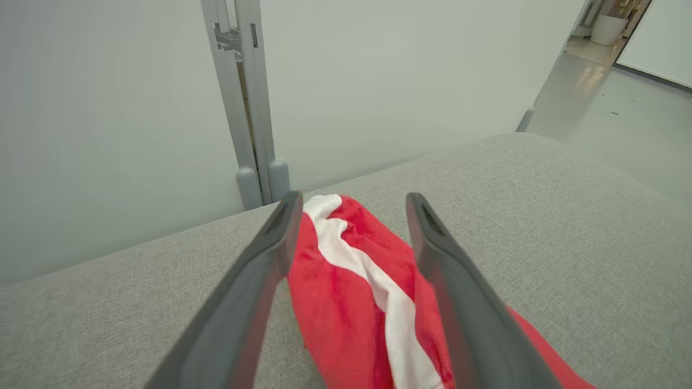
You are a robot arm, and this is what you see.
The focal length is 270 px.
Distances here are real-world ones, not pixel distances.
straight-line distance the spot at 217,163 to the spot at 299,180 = 192 millimeters
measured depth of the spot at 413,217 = 97 millimeters
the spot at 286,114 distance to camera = 530 millimeters
